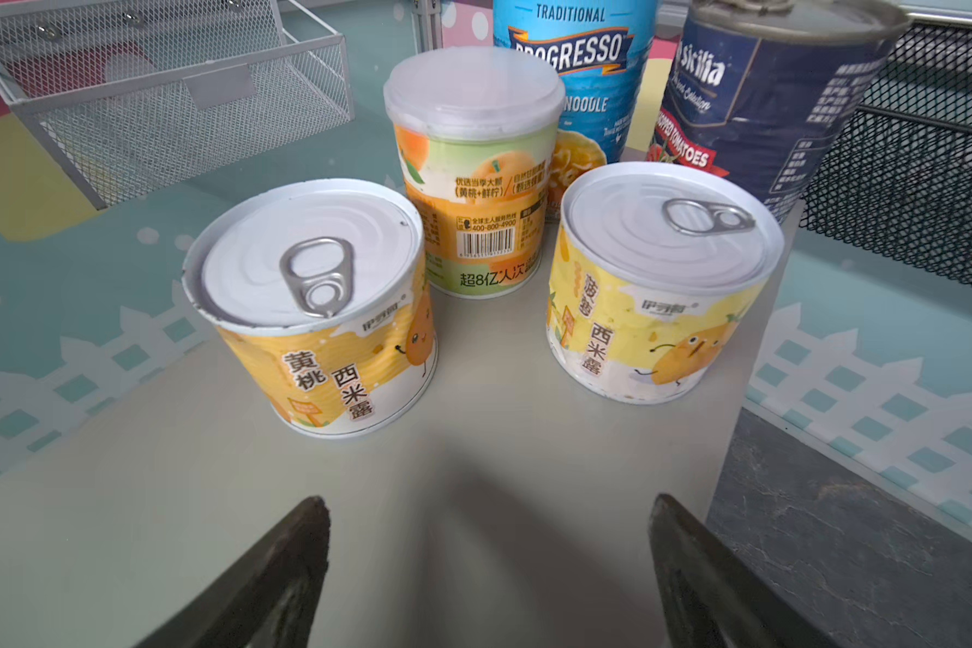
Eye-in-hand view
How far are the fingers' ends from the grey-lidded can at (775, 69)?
0.171 meters

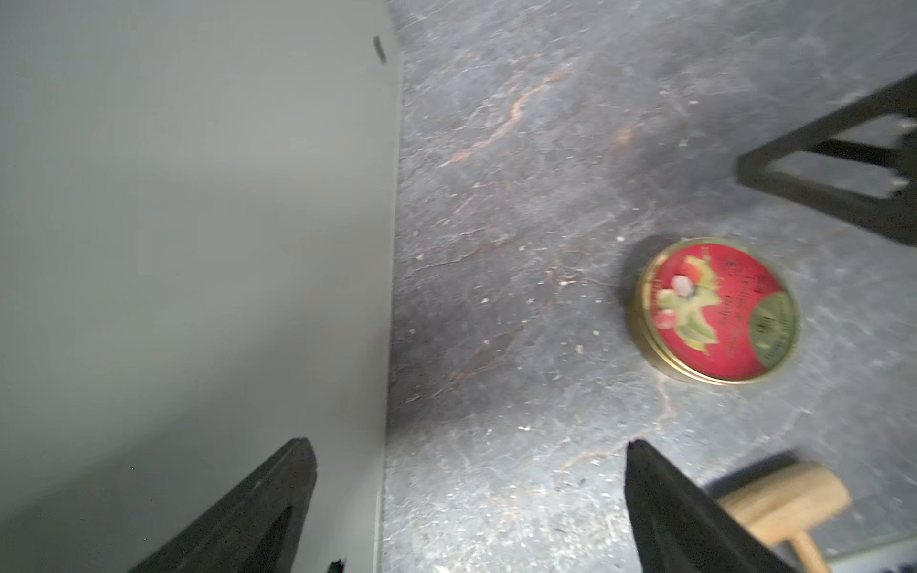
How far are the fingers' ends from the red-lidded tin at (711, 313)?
0.221 meters

